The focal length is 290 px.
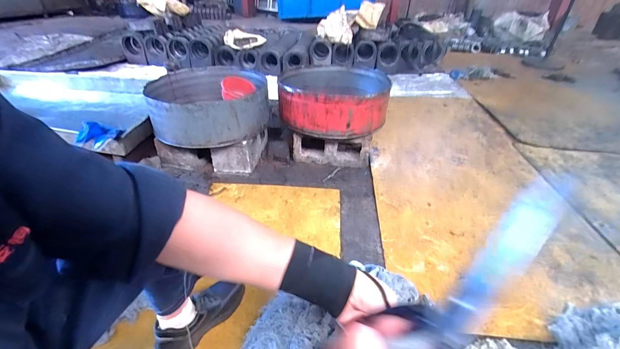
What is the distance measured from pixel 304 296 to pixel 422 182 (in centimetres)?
114.1

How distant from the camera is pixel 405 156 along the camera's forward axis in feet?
4.94

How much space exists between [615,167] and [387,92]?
1245 mm

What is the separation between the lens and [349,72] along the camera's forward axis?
65.53 inches

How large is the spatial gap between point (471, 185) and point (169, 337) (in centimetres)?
128.3

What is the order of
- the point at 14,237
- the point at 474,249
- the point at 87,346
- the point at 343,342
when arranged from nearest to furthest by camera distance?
the point at 343,342, the point at 14,237, the point at 87,346, the point at 474,249

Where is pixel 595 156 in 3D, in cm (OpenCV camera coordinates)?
(149.4, -9.6, 151.5)

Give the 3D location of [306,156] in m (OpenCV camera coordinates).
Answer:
(-0.017, -0.091, 1.469)

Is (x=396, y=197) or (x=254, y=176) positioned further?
(x=254, y=176)

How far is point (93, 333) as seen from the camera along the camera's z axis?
450mm

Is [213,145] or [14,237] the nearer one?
[14,237]

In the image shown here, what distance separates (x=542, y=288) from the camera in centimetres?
90.4

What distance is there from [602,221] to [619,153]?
0.74 m

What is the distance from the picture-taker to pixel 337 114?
1.25 m

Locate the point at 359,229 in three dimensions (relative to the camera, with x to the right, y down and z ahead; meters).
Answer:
(0.188, 0.208, 1.108)

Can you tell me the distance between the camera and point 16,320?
248 millimetres

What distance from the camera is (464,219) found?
114.4cm

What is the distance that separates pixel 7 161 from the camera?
0.651 ft

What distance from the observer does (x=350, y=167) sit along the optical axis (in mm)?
1442

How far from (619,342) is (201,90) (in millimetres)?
1824

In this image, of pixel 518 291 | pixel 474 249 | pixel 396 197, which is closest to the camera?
pixel 518 291

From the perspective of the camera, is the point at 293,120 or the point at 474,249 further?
the point at 293,120

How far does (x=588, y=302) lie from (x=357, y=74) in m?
1.33
